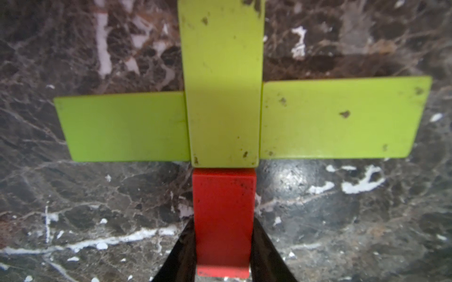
Question: If the lime green crossbar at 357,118 were pushed directly away from the centre of the photo, which way would it move in the image, right or left?
a) right
b) left
Answer: a

Question: If the photo were rotated 90 degrees clockwise, would the red block at 223,187 appear below or above the lime green crossbar?
a) above
b) below
Answer: a

Question: Sweeping upward from the bottom border of the picture, would the lime green crossbar be reached before the red block at 223,187?
a) no
b) yes
Answer: a

Question: Suppose the image is mirrored top-to-bottom; is the lime green crossbar then positioned higher in it than the red block at 223,187?
a) no
b) yes
Answer: a

